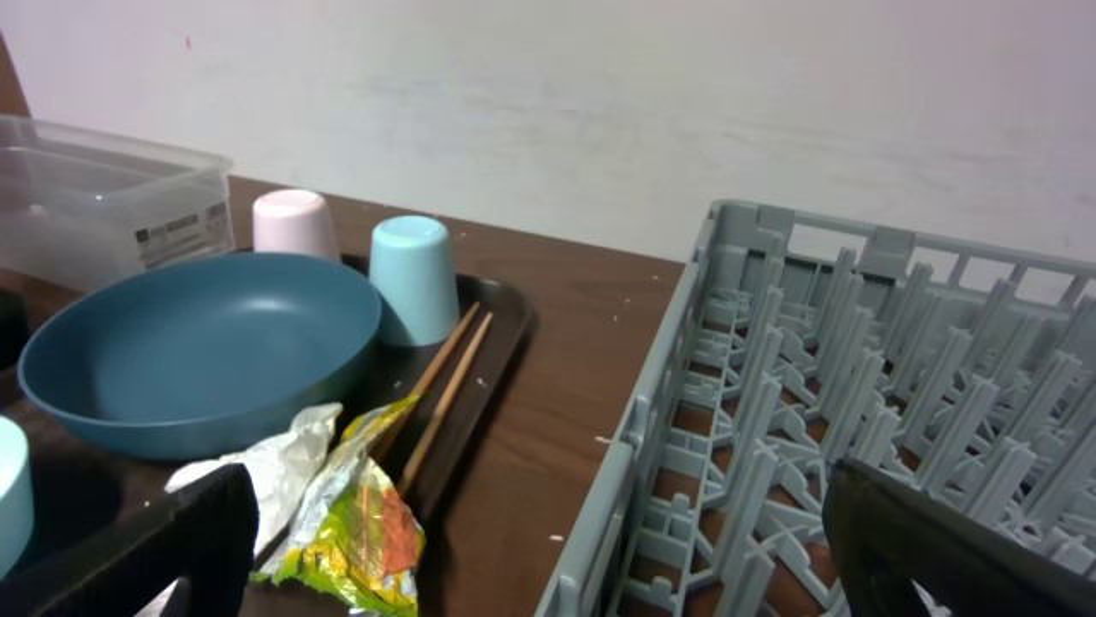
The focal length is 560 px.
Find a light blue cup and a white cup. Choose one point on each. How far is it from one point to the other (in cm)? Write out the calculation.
Light blue cup: pixel (413, 276), depth ≈ 40.7 cm
White cup: pixel (291, 213), depth ≈ 43.9 cm
Difference in the image plane ≈ 11.7 cm
Depth difference = 43.9 - 40.7 = 3.2 cm
Total distance = √(difference in the image plane² + depth difference²) = √(11.7² + 3.2²) = 12.1 cm
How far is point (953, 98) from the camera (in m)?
0.475
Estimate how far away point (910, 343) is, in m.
0.453
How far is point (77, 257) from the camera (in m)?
0.455
